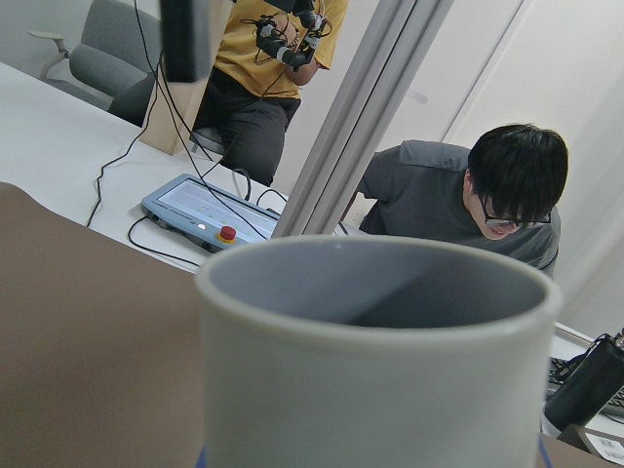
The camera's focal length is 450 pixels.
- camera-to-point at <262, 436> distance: 8.6 cm.
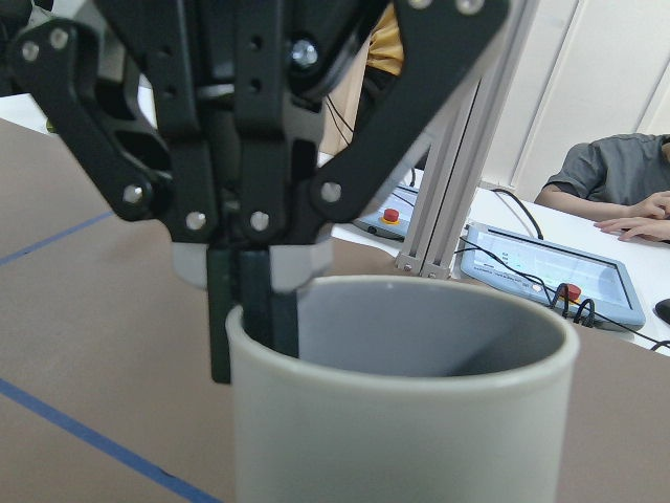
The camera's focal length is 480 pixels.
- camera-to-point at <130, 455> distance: 34.8 cm.
